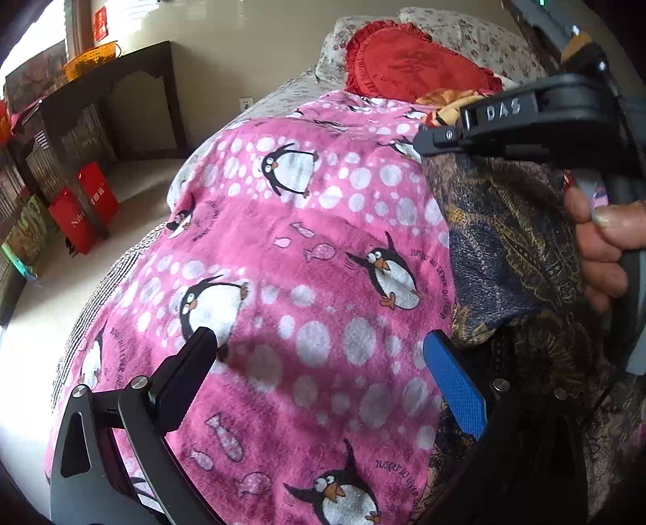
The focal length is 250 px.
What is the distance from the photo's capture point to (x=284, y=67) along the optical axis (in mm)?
901

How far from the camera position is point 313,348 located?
0.391 feet

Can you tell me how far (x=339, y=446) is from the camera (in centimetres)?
9.8

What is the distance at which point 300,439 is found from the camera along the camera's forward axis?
0.319 ft

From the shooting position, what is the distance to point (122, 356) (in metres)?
0.114

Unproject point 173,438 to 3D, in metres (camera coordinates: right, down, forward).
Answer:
(-0.074, 0.087, 0.085)

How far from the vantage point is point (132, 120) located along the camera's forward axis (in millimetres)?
1131

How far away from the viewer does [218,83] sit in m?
0.983

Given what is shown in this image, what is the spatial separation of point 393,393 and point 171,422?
106 millimetres

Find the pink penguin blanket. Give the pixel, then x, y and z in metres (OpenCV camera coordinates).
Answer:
[306,282], at (-0.007, 0.010, 0.138)

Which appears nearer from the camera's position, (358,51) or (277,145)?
(277,145)

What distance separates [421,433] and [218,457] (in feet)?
0.348

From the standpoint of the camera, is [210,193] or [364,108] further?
[364,108]

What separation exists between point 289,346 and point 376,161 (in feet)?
0.522

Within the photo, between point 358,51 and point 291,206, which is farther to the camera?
point 358,51

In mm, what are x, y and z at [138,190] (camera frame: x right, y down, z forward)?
(-1059, -433, 1122)

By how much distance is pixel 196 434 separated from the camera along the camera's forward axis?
0.089 meters

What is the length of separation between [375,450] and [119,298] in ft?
0.689

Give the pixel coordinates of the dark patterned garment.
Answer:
[504, 250]
